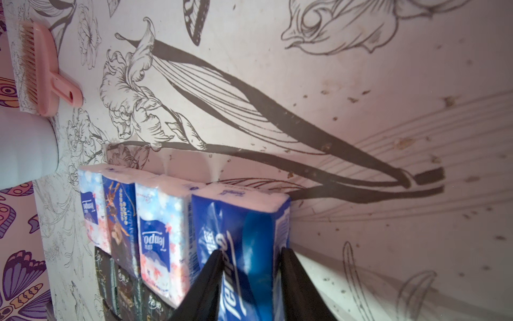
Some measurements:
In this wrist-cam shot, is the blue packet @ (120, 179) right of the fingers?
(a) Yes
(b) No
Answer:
(b)
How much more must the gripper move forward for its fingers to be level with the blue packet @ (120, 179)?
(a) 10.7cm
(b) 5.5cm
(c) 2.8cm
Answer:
(b)
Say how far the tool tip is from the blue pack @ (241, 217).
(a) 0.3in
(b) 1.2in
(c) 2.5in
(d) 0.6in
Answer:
(b)
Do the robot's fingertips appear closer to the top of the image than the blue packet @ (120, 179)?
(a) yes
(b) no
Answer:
(b)
